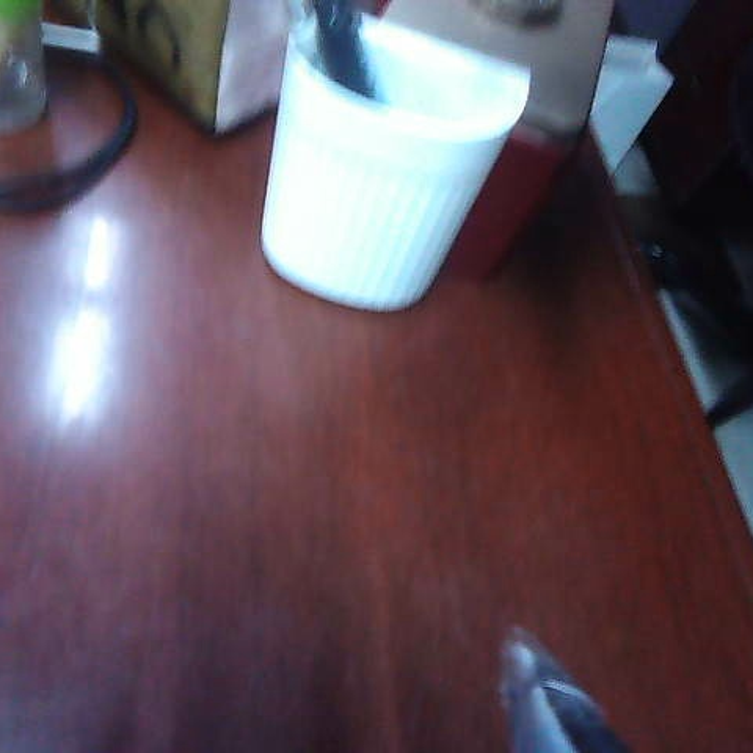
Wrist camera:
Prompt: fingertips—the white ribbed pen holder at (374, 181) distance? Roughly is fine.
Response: 21 cm

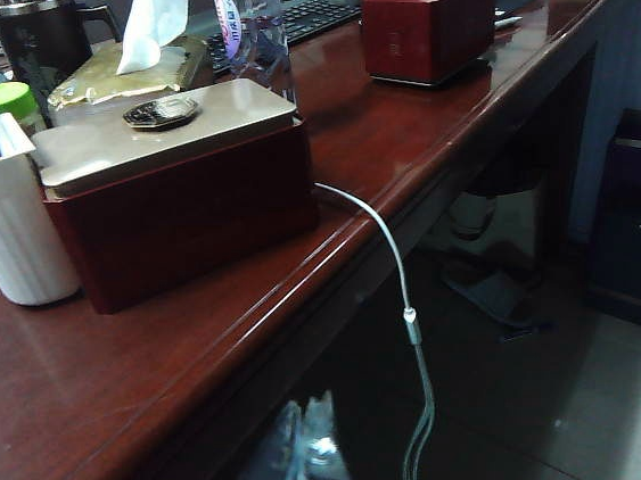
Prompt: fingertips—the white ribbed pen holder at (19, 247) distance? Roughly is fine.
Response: 27 cm

